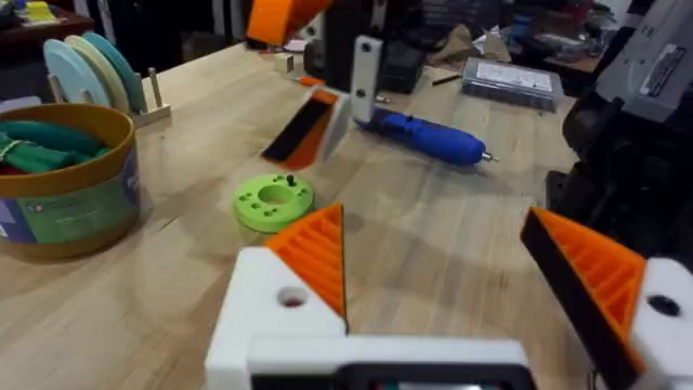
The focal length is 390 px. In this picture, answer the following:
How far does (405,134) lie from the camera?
582mm

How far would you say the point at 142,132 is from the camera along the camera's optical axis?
22.11 inches

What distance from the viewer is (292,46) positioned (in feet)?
3.089

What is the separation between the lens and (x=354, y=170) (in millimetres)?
530

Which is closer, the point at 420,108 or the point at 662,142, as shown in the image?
the point at 662,142

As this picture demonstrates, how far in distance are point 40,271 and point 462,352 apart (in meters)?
0.387

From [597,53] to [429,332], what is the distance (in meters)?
1.429

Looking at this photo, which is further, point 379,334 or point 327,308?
point 379,334

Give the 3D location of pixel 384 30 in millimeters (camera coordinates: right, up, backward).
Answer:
(29, 117, -276)

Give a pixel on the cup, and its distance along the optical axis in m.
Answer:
(65, 184), 0.312 m

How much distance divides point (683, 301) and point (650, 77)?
10.34 inches

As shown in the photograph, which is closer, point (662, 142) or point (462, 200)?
point (662, 142)

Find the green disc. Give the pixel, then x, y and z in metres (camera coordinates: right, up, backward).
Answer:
(273, 203), at (-0.080, -0.005, -0.452)

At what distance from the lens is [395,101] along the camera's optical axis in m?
0.744

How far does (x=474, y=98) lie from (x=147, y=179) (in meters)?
0.619

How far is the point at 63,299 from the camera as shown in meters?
0.327

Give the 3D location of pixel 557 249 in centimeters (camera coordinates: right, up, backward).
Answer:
(9.1, -2.2, -16.8)

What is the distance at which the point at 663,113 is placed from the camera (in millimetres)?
331

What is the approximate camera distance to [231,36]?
238.7 cm
